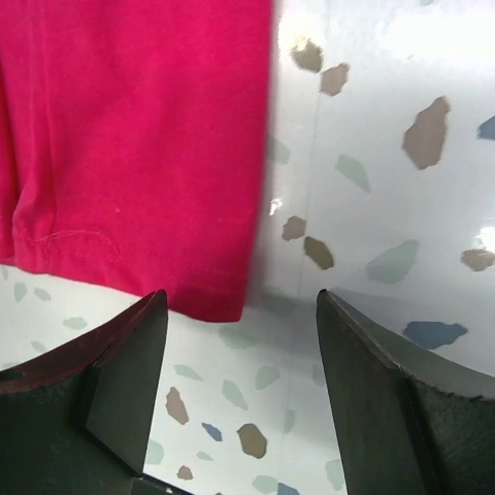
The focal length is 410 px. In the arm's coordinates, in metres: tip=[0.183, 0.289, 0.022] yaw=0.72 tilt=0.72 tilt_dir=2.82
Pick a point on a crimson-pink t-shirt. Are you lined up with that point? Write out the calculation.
Crimson-pink t-shirt: at (87, 133)
Where the gripper would land if lowered vertically: (255, 291)
Gap right in the picture ≈ -0.069 m
Gap up in the picture ≈ 0.061 m
Picture right, in the arm's axes = (cos(yaw), sin(yaw)) = (cos(0.72), sin(0.72)) = (0.752, 0.659)
Picture up, in the arm's axes = (-sin(yaw), cos(yaw)) = (-0.659, 0.752)
Move = gap right · picture right + gap up · picture up = -0.069 · (0.752, 0.659) + 0.061 · (-0.659, 0.752) = (-0.092, 0.000) m
Target = tip + move = (0.183, 0.289) + (-0.092, 0.000) = (0.091, 0.289) m
Distance to move = √((-0.092)² + 0.000²) = 0.092 m
Lined up (within 0.02 m)? 0.092 ≥ 0.02, so no
